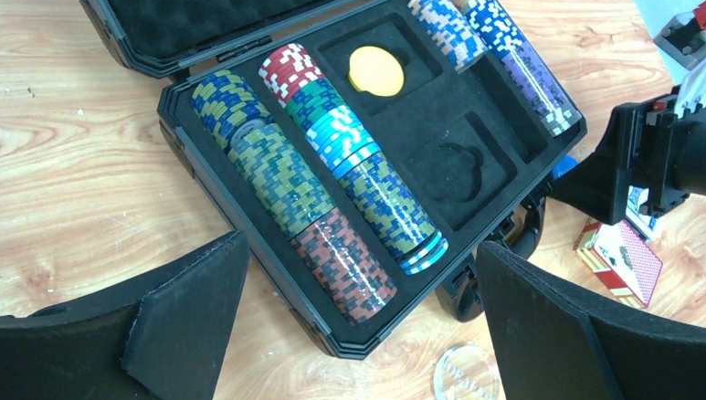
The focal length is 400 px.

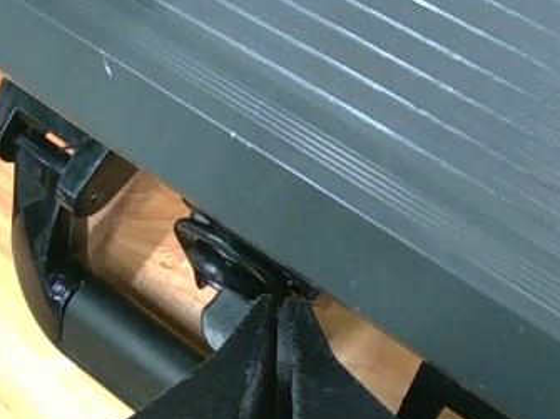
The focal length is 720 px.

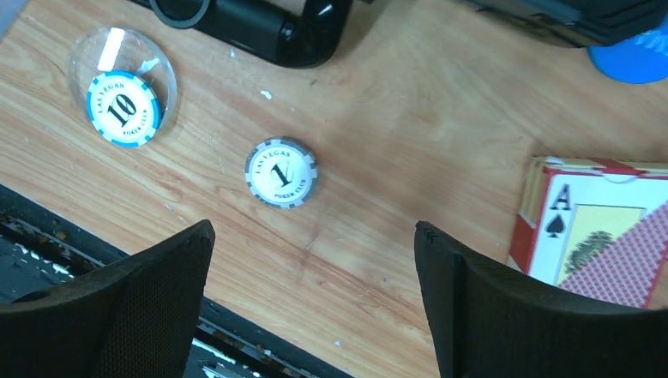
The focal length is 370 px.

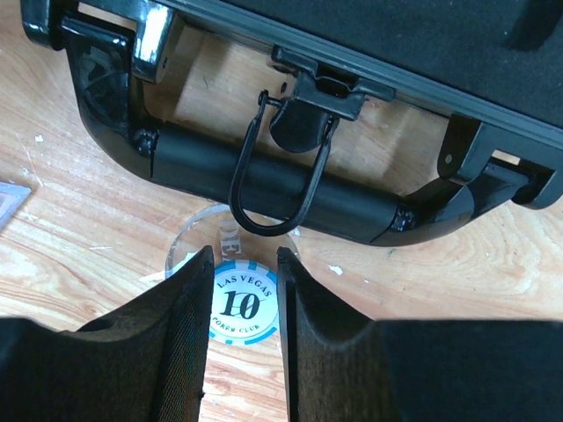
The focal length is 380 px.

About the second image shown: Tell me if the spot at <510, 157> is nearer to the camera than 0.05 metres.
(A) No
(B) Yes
A
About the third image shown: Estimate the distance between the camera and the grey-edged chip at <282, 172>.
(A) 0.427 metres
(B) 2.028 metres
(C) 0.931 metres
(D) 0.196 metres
D
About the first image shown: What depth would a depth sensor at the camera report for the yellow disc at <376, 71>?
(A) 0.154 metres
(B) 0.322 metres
B
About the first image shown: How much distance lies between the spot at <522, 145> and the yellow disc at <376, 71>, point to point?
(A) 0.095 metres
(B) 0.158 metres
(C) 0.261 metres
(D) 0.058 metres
B
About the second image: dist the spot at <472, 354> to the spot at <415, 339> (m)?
0.008 metres
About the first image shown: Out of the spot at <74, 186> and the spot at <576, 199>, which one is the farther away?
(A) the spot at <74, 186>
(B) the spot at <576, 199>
B
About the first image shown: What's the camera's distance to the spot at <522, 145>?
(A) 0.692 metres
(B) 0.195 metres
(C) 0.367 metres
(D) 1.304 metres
C
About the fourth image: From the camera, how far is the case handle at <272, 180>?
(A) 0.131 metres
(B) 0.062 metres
A
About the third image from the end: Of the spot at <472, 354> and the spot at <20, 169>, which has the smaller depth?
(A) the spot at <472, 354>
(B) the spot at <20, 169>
A
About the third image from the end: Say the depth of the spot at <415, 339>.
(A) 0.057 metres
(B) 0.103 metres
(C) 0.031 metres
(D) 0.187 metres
B
